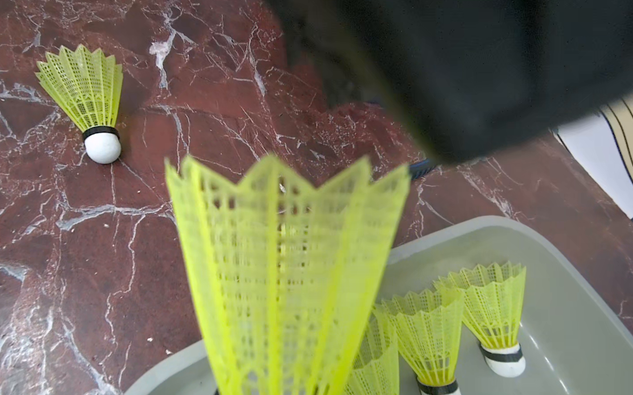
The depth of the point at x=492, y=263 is 29.0 centimeters.
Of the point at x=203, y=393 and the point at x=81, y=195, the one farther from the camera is the point at x=81, y=195.
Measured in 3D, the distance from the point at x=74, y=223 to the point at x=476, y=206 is 38.7 centimeters.
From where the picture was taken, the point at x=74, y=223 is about 20.6 centimeters away.
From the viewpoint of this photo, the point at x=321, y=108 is 35.1 centimeters away.
